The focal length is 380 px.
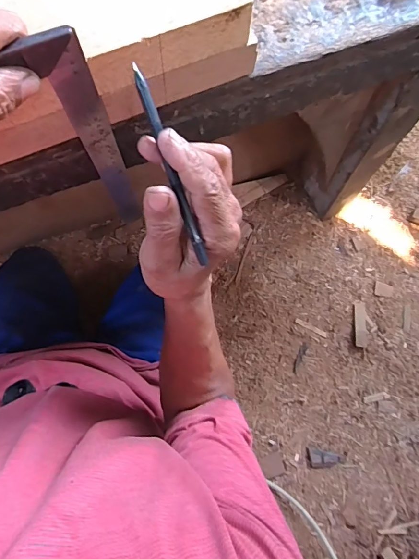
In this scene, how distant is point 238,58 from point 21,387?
459 millimetres

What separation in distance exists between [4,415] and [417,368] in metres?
0.75

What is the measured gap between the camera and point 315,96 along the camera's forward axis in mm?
389

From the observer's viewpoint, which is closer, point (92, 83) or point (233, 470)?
point (92, 83)

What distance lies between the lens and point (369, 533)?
73.4 centimetres

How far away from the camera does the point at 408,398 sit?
31.23 inches

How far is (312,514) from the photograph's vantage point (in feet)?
2.45

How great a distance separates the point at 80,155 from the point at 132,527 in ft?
0.97

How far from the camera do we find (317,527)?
0.71 m

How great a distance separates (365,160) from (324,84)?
11.72 inches

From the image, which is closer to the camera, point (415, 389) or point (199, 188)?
point (199, 188)

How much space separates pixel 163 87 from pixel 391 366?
29.34 inches

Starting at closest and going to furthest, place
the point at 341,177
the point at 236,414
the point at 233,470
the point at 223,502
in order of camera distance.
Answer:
1. the point at 223,502
2. the point at 233,470
3. the point at 236,414
4. the point at 341,177

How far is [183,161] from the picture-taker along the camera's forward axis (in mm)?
236

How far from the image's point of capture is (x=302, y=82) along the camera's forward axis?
356 mm

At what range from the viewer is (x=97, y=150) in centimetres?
32.5

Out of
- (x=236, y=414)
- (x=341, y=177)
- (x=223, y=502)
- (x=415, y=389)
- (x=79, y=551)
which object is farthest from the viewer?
(x=415, y=389)

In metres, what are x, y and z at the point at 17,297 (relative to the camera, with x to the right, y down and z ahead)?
(-0.326, 0.030, 0.630)

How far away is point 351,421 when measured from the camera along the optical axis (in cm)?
79.9

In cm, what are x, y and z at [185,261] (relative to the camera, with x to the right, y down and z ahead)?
(-1.8, -1.4, 28.3)

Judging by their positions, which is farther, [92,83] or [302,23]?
[302,23]

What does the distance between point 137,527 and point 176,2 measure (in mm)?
351

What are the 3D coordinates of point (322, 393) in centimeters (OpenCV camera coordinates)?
(23.6, 23.7, 82.3)
